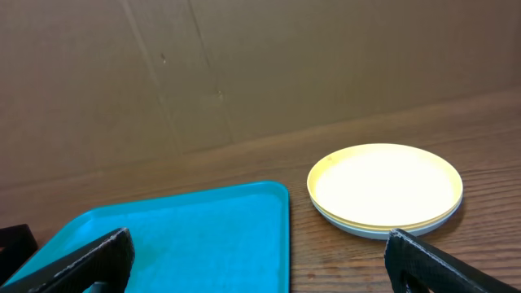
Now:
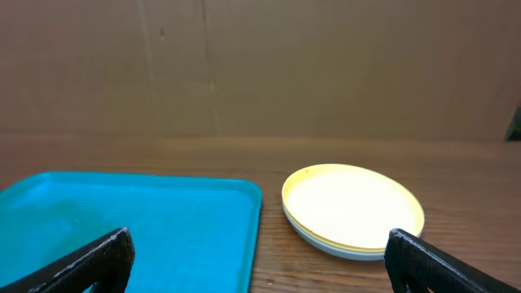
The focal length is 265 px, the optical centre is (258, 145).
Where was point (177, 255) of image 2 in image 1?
[217, 266]
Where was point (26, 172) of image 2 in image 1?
[72, 214]
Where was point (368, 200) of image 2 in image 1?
[398, 175]
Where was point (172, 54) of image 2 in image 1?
[176, 74]
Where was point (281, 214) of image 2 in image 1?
[311, 207]
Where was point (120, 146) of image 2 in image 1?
[149, 172]
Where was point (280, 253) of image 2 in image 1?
[317, 246]
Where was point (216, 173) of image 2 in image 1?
[242, 179]
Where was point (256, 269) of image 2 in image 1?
[295, 267]
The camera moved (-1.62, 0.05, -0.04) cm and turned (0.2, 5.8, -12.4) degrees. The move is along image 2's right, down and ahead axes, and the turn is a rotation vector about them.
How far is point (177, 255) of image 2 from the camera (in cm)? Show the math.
Match in image 1: (217, 266)
Lens distortion: small
With the camera's turn undone = (217, 266) rotated by (-0.2, -5.8, 12.4) degrees = (163, 255)
Parallax in x = 163 - 177 = -14 px
Pixels from centre = 163 - 258 = -95 px
Depth = (focal length * move right - pixels from centre * move ahead) / parallax = (265 * (-1.62) - (-95) * (-0.04)) / (-14) = (-429.3 - 3.8) / (-14) = -433.1 / (-14) = 30.9 cm
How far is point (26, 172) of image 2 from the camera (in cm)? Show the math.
Match in image 1: (72, 214)
Lens distortion: small
With the camera's turn undone = (72, 214) rotated by (-0.2, -5.8, 12.4) degrees = (17, 173)
Parallax in x = 17 - 26 = -9 px, too small to triangulate
Depth by eye ~ 50.2 cm
